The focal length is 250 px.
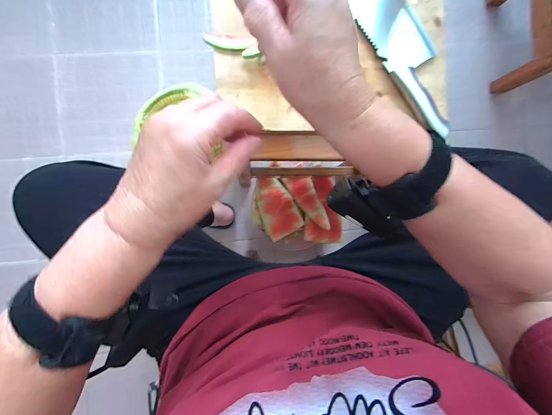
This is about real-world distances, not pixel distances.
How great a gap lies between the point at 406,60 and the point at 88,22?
0.917 m

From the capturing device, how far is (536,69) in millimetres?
763

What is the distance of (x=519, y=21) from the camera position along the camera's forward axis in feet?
2.734

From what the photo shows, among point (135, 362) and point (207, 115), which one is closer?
point (207, 115)

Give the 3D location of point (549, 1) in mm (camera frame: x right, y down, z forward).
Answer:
(802, -602, 743)

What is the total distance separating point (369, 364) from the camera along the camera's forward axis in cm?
19.1

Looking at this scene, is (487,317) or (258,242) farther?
(258,242)

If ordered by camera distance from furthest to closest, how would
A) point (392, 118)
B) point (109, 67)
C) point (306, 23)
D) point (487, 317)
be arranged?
1. point (109, 67)
2. point (487, 317)
3. point (392, 118)
4. point (306, 23)

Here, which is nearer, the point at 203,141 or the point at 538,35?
the point at 203,141

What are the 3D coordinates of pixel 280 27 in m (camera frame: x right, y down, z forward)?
(0.003, -0.124, 0.175)

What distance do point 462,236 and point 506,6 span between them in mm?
1178

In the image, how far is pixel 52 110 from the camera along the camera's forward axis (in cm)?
75.0

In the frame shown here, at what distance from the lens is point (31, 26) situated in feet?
2.425

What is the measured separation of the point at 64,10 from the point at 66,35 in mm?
74

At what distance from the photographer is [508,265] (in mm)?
190

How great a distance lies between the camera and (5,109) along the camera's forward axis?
2.408ft

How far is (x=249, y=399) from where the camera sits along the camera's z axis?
0.171 meters

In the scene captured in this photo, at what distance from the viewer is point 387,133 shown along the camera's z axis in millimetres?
182

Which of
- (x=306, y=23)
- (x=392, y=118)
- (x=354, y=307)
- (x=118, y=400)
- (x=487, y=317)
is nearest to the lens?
(x=306, y=23)

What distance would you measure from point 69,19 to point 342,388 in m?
1.114

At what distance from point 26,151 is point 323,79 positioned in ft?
3.097

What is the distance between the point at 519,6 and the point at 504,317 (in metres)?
1.144

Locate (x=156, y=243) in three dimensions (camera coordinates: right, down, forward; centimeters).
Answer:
(-8.5, 2.5, 18.1)
